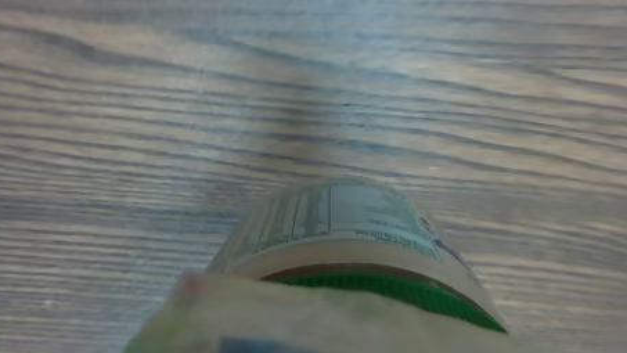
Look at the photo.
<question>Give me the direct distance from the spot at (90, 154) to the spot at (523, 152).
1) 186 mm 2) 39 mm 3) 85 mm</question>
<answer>1)</answer>
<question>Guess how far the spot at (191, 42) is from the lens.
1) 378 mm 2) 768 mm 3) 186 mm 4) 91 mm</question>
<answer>3)</answer>
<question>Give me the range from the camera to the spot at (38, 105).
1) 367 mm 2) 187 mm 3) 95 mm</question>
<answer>2)</answer>
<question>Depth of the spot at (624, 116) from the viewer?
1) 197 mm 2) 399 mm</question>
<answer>1)</answer>
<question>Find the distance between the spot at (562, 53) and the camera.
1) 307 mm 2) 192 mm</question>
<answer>2)</answer>
